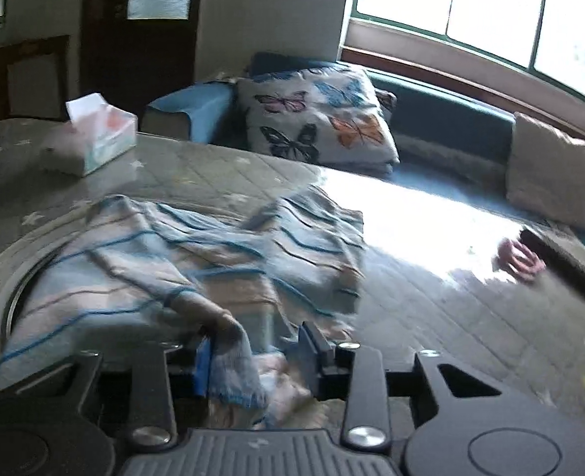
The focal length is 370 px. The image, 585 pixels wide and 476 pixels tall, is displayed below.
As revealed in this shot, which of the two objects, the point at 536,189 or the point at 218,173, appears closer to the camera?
the point at 218,173

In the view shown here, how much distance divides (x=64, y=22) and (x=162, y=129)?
1.579m

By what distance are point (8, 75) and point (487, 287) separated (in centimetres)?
315.6

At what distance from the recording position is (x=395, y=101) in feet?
5.264

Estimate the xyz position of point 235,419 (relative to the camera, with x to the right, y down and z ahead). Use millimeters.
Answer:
(-24, 81, 147)

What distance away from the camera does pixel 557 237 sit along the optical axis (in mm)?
506

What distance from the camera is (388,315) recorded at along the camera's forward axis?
292 millimetres

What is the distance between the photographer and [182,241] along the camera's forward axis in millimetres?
277

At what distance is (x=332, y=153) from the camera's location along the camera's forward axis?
4.606 ft

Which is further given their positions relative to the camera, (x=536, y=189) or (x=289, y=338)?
(x=536, y=189)

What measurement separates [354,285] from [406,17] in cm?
253.3

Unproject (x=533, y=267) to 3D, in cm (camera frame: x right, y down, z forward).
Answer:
(30.4, 3.6, 38.5)

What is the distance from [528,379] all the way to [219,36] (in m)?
2.021

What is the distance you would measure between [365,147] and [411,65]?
92.9cm

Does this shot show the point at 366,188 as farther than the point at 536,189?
No

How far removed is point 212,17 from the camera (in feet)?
5.590

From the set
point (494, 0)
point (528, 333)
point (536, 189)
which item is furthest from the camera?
point (494, 0)

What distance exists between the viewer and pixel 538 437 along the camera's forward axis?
0.160 ft

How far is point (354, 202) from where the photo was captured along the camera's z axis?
0.460 metres

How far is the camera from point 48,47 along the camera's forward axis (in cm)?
173.0

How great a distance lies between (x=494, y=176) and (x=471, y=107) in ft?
1.209

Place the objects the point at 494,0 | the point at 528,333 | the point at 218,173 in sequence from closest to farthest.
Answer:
the point at 528,333 → the point at 218,173 → the point at 494,0

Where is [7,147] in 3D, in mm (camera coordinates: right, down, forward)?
(-467, -153, 457)
